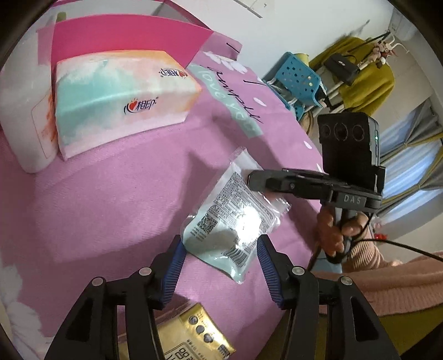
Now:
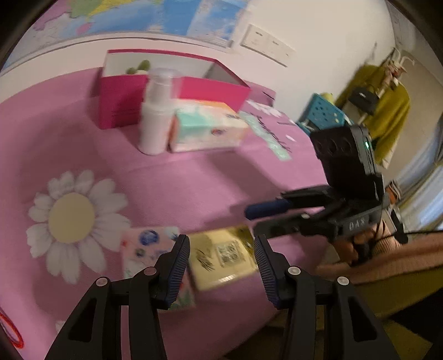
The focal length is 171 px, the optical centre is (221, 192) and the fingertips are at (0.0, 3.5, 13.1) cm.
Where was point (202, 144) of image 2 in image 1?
[109, 133]
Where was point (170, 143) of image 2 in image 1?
[59, 145]
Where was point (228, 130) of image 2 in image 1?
[161, 98]
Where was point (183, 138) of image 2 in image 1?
[72, 133]
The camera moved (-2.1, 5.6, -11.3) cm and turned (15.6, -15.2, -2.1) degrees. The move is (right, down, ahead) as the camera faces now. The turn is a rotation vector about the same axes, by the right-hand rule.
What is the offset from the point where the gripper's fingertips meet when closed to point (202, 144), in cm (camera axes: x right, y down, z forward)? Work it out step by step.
In image 1: (109, 133)
Lens distortion: too large to triangulate
Depth by eye ≈ 24.6 cm
Right of the camera ≈ -2.9 cm
Down from the camera ≈ -7.2 cm
From the fingertips = (right, down, depth) - fingertips = (-2.9, -7.2, 24.6) - (0.0, 3.5, 13.1) = (-2.9, -10.7, 11.5) cm
Between the fingers? no
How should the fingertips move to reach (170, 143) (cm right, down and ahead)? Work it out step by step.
In image 1: (59, 145)
Lens distortion: too large to triangulate
Depth by eye ≈ 22.8 cm
Right of the camera ≈ -7.3 cm
Down from the camera ≈ -7.1 cm
From the fingertips = (right, down, depth) - fingertips = (-7.3, -7.1, 22.8) - (0.0, 3.5, 13.1) = (-7.3, -10.6, 9.7) cm
Between the fingers? no
